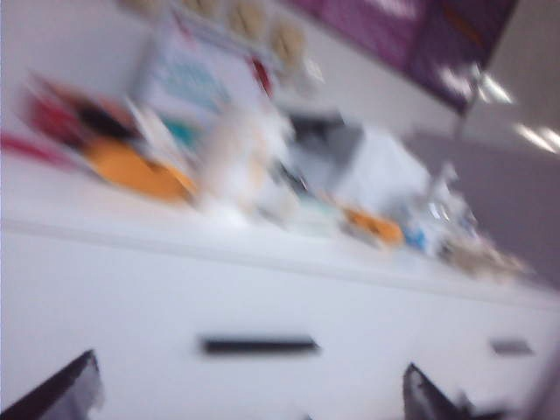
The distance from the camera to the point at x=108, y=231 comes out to 31 cm.
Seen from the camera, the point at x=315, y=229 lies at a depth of 54 cm.
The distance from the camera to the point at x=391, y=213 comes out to 76 cm.
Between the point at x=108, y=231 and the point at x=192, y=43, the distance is 55 cm.
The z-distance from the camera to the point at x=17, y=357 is 31 cm.
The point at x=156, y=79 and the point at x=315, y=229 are 43 cm apart.
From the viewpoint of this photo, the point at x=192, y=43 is 74 cm away.
